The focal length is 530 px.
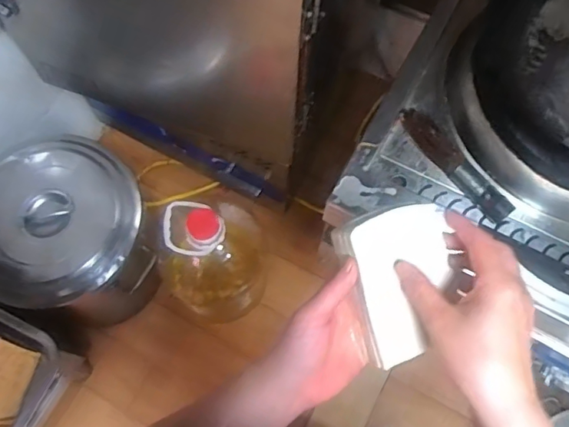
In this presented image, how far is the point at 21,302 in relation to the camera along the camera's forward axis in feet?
3.959

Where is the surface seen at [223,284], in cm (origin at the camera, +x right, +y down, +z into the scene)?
(-15.0, 17.5, 129.7)

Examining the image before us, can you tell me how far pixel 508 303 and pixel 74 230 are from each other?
1.118m

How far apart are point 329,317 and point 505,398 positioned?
5.67 inches

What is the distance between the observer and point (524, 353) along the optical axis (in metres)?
0.377

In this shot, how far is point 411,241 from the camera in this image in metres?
0.453

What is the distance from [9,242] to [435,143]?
0.983 m

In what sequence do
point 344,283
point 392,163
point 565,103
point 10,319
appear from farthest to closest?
point 392,163 > point 565,103 > point 10,319 > point 344,283

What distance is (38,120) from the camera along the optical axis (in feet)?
4.763

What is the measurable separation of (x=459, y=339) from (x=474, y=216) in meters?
0.534

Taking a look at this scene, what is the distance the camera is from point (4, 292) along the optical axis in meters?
1.218

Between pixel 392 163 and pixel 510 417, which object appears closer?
pixel 510 417

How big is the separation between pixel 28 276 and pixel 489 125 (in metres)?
1.049

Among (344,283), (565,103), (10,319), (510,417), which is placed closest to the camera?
(510,417)

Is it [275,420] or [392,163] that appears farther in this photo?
[392,163]

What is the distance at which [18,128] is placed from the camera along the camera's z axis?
4.529 ft

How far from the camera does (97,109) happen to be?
1678 mm

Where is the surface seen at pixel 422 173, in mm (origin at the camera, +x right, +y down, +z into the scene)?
(230, -66, 892)

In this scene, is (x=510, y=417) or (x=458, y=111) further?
(x=458, y=111)

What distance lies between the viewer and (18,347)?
2.146 ft

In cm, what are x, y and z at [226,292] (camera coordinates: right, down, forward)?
(-14.6, 19.8, 131.2)

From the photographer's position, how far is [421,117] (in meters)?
0.910

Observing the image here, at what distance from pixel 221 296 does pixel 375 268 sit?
91.7 cm
